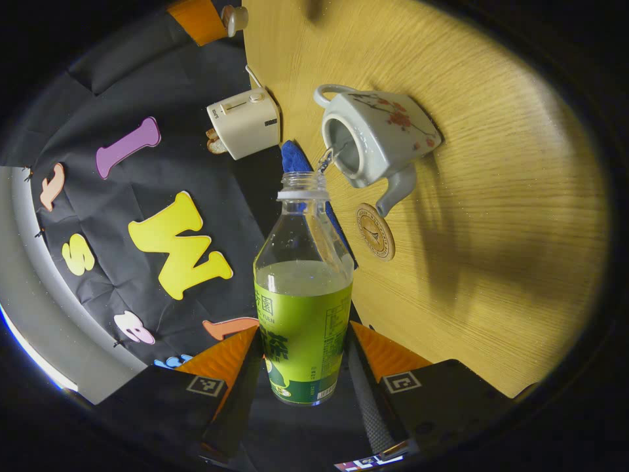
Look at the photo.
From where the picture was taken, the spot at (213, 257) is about 60.3 cm away.
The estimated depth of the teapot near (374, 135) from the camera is 7.9 cm.
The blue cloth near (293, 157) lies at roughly 43.7 cm from the camera.
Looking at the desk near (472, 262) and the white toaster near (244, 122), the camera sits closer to the desk.
